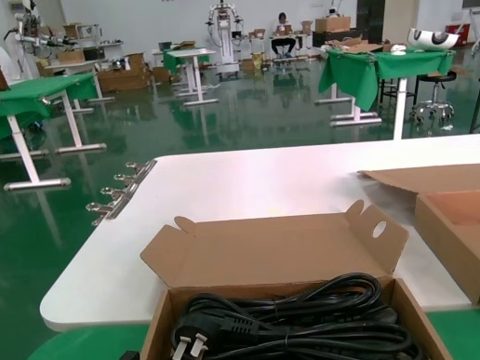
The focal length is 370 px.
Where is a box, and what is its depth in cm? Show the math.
Position in the image: (331, 23)
Edges: (315, 25), (349, 23)
Size in the image = √((349 - 315)² + (25 - 23)²) = 34 px
Actual size ≈ 46.4 cm
Depth = focal length · actual size / size in the image = 370 · 46.4 / 34 = 504.9 cm
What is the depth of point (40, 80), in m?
3.153
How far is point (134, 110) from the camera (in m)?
4.739
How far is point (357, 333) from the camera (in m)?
0.303
